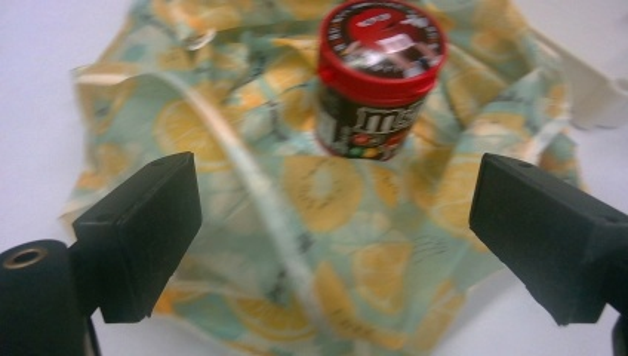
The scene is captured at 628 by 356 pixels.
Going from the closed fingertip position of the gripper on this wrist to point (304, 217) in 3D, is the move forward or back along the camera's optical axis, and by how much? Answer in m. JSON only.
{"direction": "forward", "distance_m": 0.054}

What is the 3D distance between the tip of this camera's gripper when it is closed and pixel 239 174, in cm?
4.9

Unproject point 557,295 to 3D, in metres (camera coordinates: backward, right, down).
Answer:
(-0.071, 0.054, 0.026)

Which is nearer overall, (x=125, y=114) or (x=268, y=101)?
(x=125, y=114)

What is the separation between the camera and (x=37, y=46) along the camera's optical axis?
10.06 inches

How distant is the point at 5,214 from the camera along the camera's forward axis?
18.7cm

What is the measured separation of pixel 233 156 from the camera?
0.136 metres

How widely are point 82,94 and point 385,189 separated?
16.4cm

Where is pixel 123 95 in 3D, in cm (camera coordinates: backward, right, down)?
(-15.5, -9.2, -4.0)

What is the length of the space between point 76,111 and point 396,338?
0.820 feet

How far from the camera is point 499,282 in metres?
0.177

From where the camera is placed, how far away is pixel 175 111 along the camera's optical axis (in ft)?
0.501

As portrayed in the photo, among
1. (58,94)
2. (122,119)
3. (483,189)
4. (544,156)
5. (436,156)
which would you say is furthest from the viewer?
(58,94)

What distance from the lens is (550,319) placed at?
16.9 cm

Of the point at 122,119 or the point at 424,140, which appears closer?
the point at 122,119

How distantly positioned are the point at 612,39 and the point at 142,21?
1.225 feet

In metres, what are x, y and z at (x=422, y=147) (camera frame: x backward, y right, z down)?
(-0.217, 0.073, -0.021)

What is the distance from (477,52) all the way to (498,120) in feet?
0.243

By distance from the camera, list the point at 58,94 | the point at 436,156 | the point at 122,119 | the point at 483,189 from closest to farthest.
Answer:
the point at 483,189 < the point at 122,119 < the point at 436,156 < the point at 58,94

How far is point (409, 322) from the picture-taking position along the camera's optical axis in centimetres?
11.9

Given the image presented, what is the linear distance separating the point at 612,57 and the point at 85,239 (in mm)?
379

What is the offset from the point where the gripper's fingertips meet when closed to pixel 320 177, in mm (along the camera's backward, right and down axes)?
(-59, -6, -2)

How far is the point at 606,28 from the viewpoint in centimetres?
28.8

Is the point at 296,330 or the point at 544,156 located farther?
the point at 544,156

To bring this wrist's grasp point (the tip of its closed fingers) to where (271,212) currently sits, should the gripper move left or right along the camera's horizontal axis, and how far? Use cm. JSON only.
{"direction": "left", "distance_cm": 2.6}

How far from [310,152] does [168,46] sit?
0.331 ft

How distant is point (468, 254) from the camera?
5.44 inches
